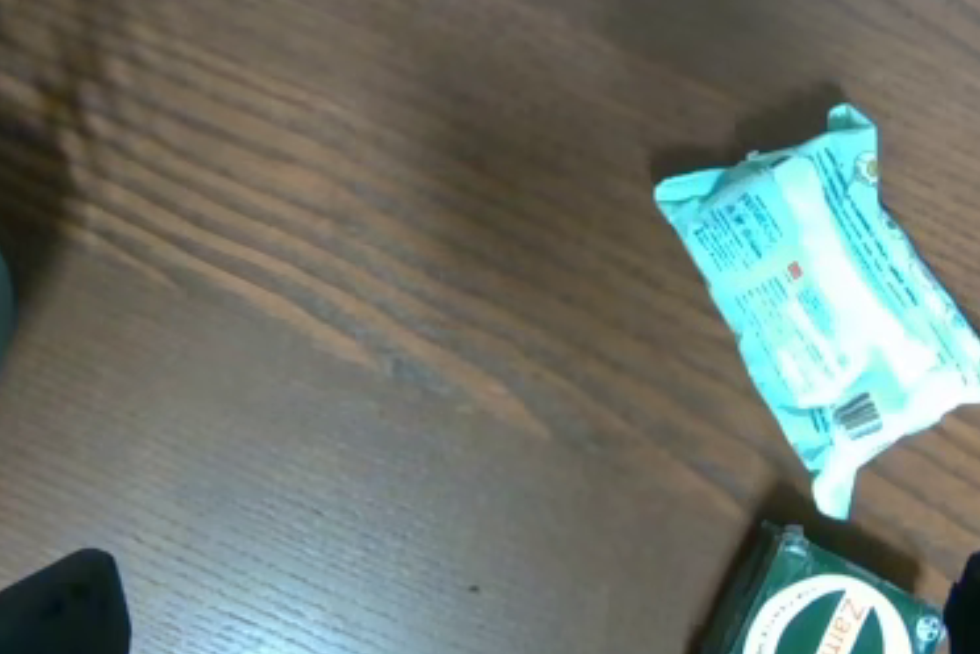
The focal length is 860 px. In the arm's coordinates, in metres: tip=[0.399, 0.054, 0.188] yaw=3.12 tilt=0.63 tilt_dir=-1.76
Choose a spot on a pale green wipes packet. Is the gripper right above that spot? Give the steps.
Pale green wipes packet: at (868, 359)
Spot straight below the gripper: (457, 494)
Offset right in the image: about 0.128 m
Offset up in the image: about 0.044 m
Image right, in the arm's axes = (cos(yaw), sin(yaw)) = (cos(3.12), sin(3.12)) = (-1.000, 0.022)
Image up, in the arm's axes = (-sin(yaw), cos(yaw)) = (-0.022, -1.000)
Move = offset right * image right + offset up * image up = 0.128 * (-1.000, 0.022) + 0.044 * (-0.022, -1.000) = (-0.129, -0.041) m
Goal = tip + move = (0.399, 0.054) + (-0.129, -0.041) = (0.270, 0.013) m
Length of the move = sqrt((-0.129)^2 + (-0.041)^2) = 0.135 m
Lined up (within 0.02 m)? 0.135 >= 0.02, so no
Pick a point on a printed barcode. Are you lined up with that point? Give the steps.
Printed barcode: at (854, 415)
Spot straight below the gripper: (457, 494)
Offset right in the image: about 0.124 m
Offset up in the image: about 0.027 m
Image right, in the arm's axes = (cos(yaw), sin(yaw)) = (cos(3.12), sin(3.12)) = (-1.000, 0.022)
Image up, in the arm's axes = (-sin(yaw), cos(yaw)) = (-0.022, -1.000)
Move = offset right * image right + offset up * image up = 0.124 * (-1.000, 0.022) + 0.027 * (-0.022, -1.000) = (-0.125, -0.024) m
Goal = tip + move = (0.399, 0.054) + (-0.125, -0.024) = (0.274, 0.030) m
Length of the move = sqrt((-0.125)^2 + (-0.024)^2) = 0.127 m
Lined up (within 0.02 m)? 0.127 >= 0.02, so no
